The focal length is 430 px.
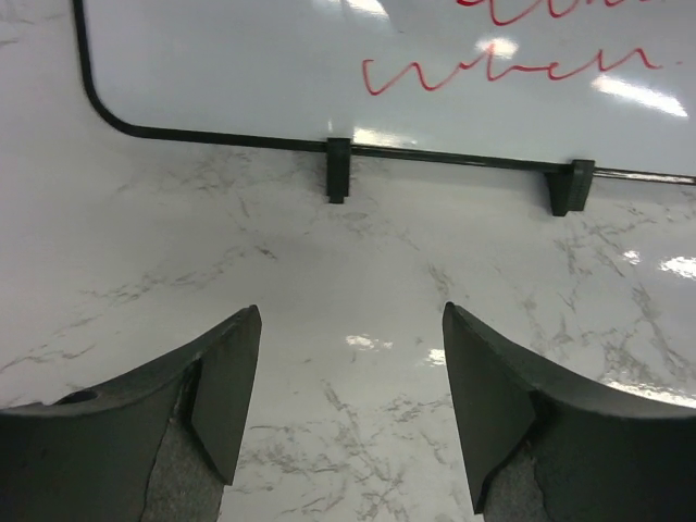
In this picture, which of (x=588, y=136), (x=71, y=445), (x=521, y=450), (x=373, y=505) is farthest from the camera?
(x=588, y=136)

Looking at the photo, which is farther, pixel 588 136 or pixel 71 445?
pixel 588 136

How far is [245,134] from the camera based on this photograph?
0.226 metres

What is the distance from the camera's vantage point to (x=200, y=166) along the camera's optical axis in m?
0.245

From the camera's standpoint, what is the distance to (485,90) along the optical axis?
9.19 inches

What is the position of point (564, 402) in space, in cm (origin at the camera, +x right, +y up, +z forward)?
(3.5, -2.3, 7.1)

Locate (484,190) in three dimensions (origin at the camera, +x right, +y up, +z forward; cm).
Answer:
(8.5, 4.7, 27.8)

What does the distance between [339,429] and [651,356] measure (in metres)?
0.206

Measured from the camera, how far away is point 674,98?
0.818 feet

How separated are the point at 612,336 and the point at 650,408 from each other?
23.4cm

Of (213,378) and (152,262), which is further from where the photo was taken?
(152,262)

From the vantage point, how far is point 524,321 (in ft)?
0.852

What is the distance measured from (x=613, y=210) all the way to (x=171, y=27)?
0.293 m

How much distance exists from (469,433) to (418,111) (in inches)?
6.83

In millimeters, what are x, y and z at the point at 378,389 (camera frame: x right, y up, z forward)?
(14, -69, 233)

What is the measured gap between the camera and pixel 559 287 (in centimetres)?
27.1

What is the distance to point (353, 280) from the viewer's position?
24.6 centimetres

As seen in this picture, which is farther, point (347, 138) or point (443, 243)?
point (443, 243)

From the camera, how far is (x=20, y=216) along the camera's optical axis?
0.220 metres

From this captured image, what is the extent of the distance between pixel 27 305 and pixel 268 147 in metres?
0.144

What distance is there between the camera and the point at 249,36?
208 mm

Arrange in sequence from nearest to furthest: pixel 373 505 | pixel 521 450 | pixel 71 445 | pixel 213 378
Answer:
pixel 71 445 < pixel 521 450 < pixel 213 378 < pixel 373 505

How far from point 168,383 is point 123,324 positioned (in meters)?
0.157
